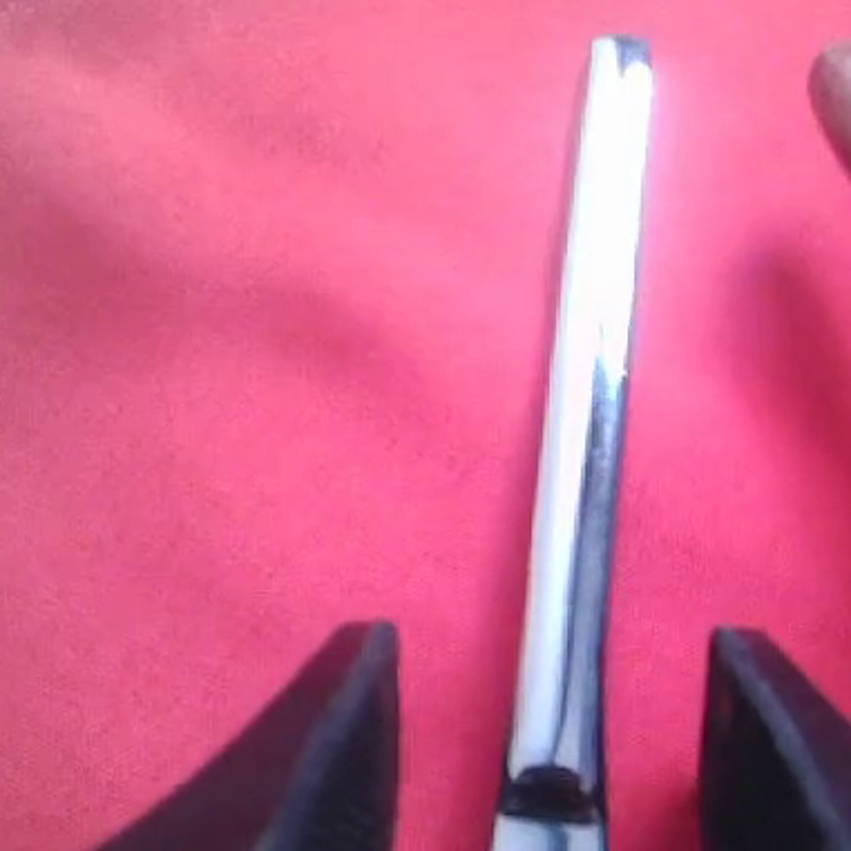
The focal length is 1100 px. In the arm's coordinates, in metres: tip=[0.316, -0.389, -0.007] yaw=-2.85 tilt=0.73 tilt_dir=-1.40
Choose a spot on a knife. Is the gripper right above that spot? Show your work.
Knife: at (597, 327)
Where the gripper would land: (563, 709)
Gap right in the picture ≈ 0.005 m
Gap up in the picture ≈ 0.049 m
Picture right, in the arm's axes = (cos(yaw), sin(yaw)) = (cos(-2.85), sin(-2.85)) = (-0.958, -0.287)
Picture up, in the arm's axes = (-sin(yaw), cos(yaw)) = (0.287, -0.958)
Move = gap right × picture right + gap up × picture up = 0.005 × (-0.958, -0.287) + 0.049 × (0.287, -0.958) = (0.009, -0.048) m
Goal = tip + move = (0.316, -0.389) + (0.009, -0.048) = (0.325, -0.437) m
Length of the move = √(0.009² + (-0.048)²) = 0.049 m
Lined up (within 0.02 m)? 0.049 ≥ 0.02, so no
